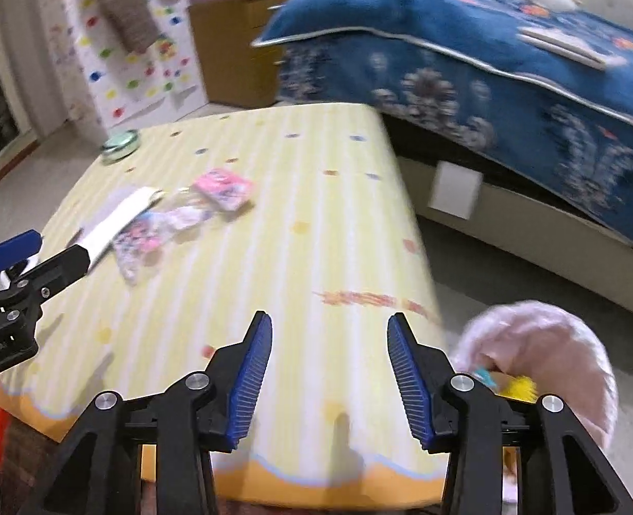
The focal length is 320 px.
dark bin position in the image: dark bin not found
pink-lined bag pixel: x=547, y=347
